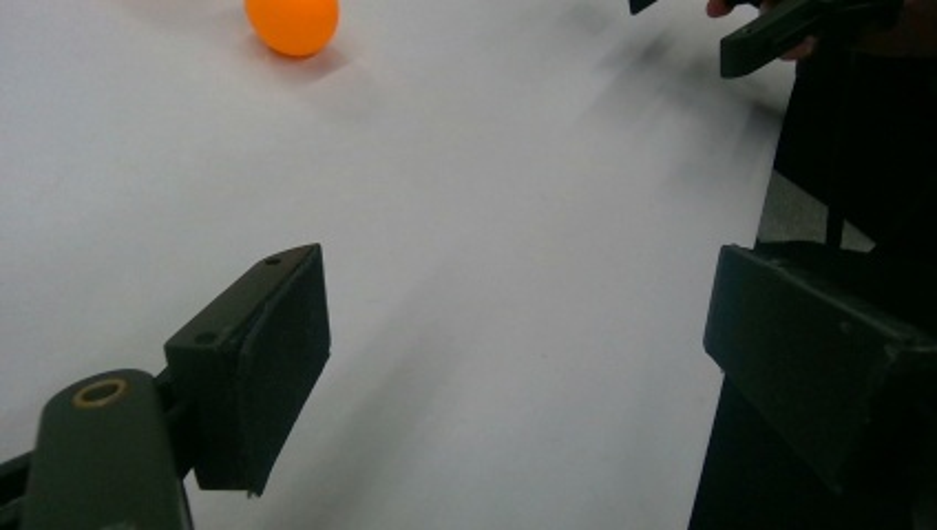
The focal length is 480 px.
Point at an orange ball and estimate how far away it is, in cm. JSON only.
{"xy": [295, 25], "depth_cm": 20.4}
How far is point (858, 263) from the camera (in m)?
0.289
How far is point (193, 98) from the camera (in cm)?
19.5
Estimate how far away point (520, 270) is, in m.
0.197
